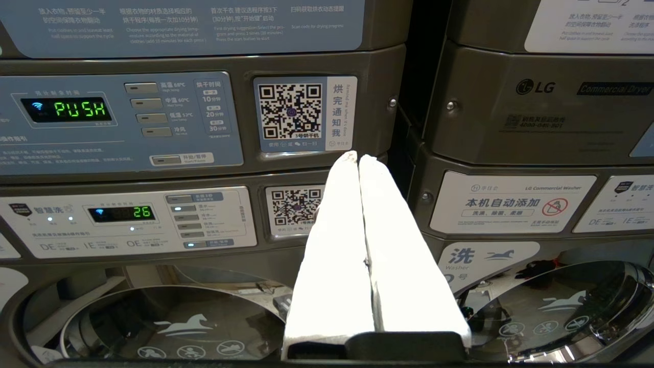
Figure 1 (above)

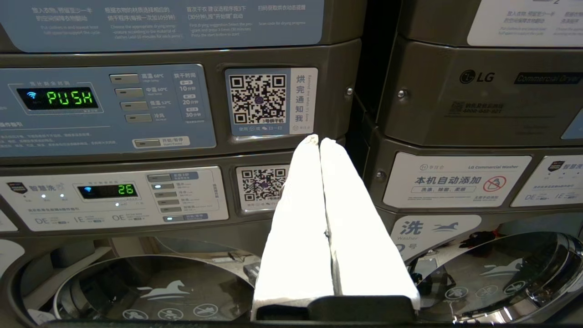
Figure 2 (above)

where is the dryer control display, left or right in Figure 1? left
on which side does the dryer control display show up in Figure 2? left
